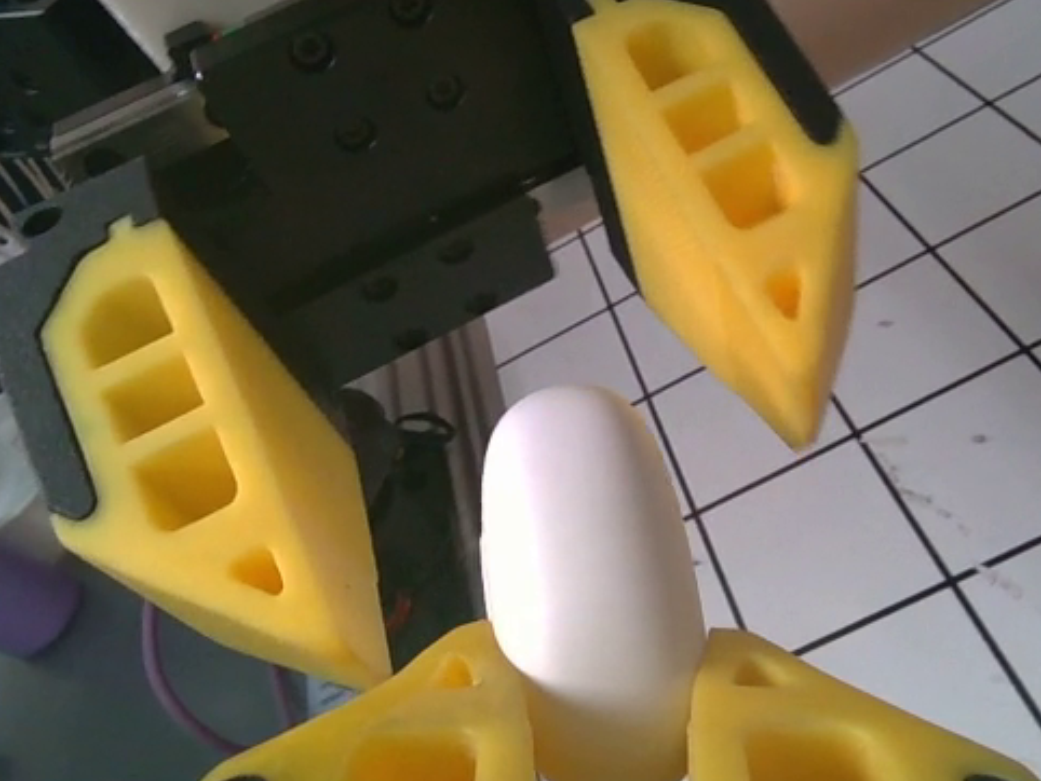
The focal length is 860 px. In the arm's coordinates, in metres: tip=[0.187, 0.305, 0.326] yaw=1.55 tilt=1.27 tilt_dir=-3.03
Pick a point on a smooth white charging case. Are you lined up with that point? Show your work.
Smooth white charging case: at (584, 592)
Going straight down, the gripper lands at: (612, 688)
Offset right in the image ≈ 0.005 m (measured parallel to the ground, though from here the point appears left of the landing spot)
Offset up in the image ≈ 0.000 m
Image right, in the arm's axes = (cos(yaw), sin(yaw)) = (cos(1.55), sin(1.55)) = (0.021, 1.000)
Image up, in the arm's axes = (-sin(yaw), cos(yaw)) = (-1.000, 0.021)
Move = offset right · image right + offset up · image up = 0.005 · (0.021, 1.000) + 0.000 · (-1.000, 0.021) = (0.000, 0.005) m
New position = tip + move = (0.187, 0.305) + (0.000, 0.005) = (0.187, 0.310) m
Length of the move = √(0.000² + 0.005²) = 0.005 m
Lined up (within 0.02 m)? 0.005 < 0.02, so yes
